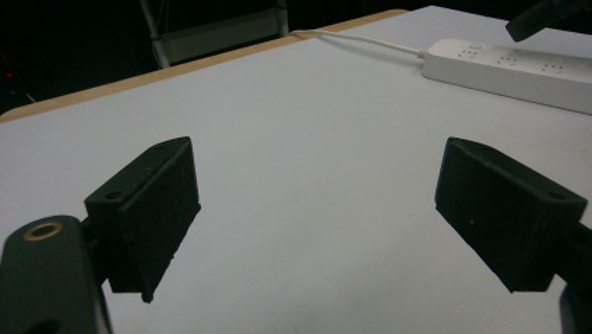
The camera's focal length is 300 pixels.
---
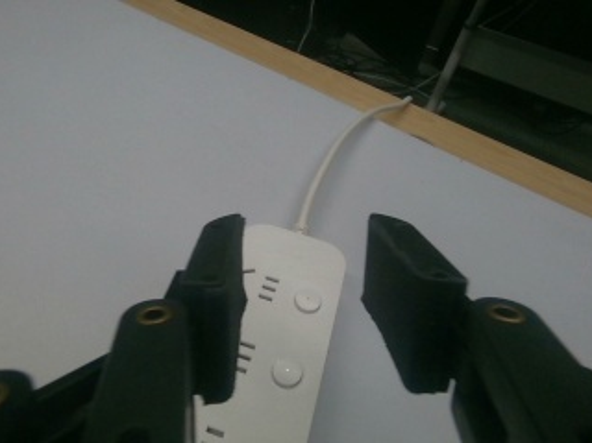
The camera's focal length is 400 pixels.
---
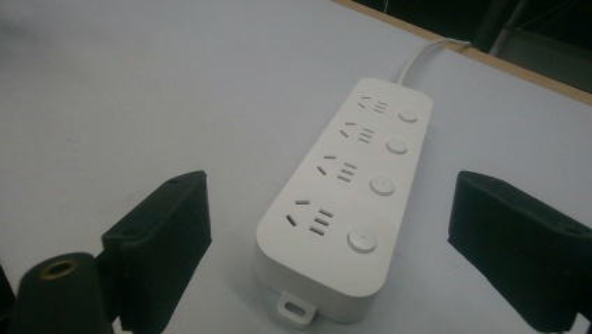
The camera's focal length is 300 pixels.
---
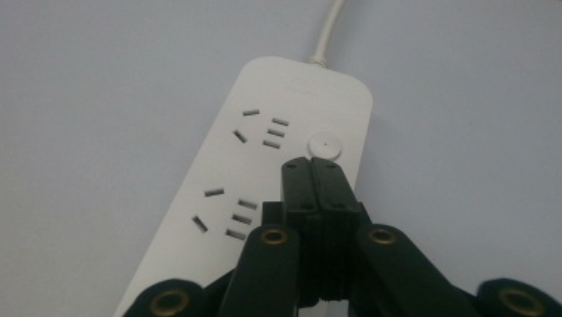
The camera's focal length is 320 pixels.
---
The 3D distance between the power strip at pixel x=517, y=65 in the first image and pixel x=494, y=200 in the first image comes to 337 millimetres.
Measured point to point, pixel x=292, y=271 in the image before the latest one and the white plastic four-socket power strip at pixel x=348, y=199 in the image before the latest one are 53 millimetres apart.
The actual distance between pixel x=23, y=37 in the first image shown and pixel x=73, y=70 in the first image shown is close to 222 millimetres.
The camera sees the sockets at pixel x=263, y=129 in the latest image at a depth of 143 millimetres.
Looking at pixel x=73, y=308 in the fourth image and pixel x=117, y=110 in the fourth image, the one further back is pixel x=117, y=110 in the fourth image.
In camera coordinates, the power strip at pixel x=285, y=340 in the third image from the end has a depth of 201 millimetres.
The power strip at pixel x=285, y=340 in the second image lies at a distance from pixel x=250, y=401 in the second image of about 35 millimetres.
